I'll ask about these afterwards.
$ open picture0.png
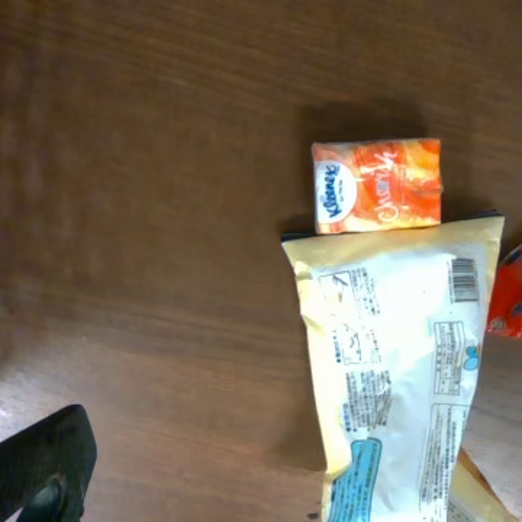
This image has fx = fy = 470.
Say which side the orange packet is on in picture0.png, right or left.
Right
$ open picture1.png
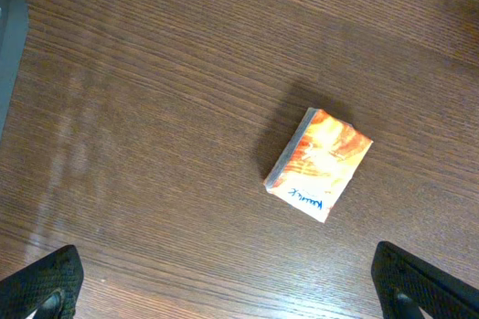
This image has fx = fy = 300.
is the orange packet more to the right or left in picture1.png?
Right
